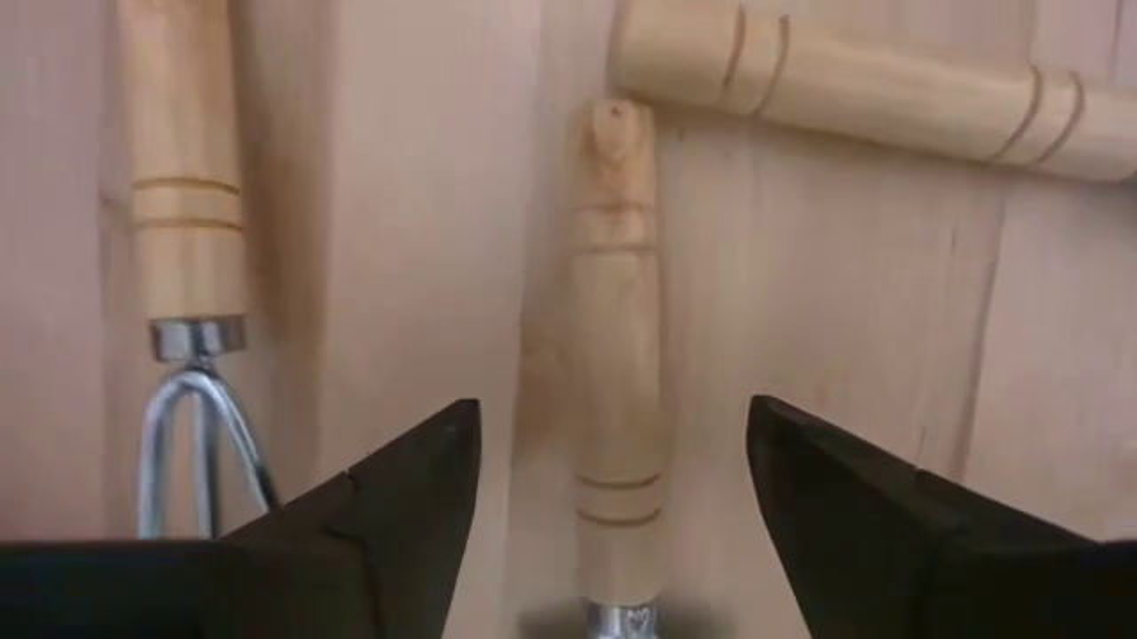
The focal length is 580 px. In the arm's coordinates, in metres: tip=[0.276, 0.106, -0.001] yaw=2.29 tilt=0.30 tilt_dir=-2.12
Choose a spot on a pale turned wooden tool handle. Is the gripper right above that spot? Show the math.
Pale turned wooden tool handle: at (622, 437)
Spot straight below the gripper: (619, 420)
Offset right in the image ~ 0.001 m
Offset up in the image ~ -0.003 m
Image right, in the arm's axes = (cos(yaw), sin(yaw)) = (cos(2.29), sin(2.29)) = (-0.659, 0.752)
Image up, in the arm's axes = (-sin(yaw), cos(yaw)) = (-0.752, -0.659)
Move = offset right * image right + offset up * image up = 0.001 * (-0.659, 0.752) + (-0.003) * (-0.752, -0.659) = (0.002, 0.003) m
New position = tip + move = (0.276, 0.106) + (0.002, 0.003) = (0.278, 0.109) m
Distance to move = sqrt(0.002**2 + 0.003**2) = 0.004 m
Lined up (within 0.02 m)? 0.004 < 0.02, so yes
